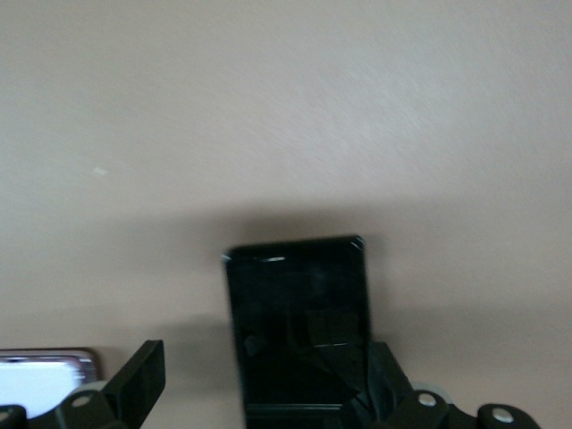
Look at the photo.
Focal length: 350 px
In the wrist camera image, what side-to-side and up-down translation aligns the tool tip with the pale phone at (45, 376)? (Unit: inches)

Left 4.7 inches; down 1.0 inches.

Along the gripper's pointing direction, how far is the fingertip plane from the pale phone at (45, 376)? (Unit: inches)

0.7 inches.

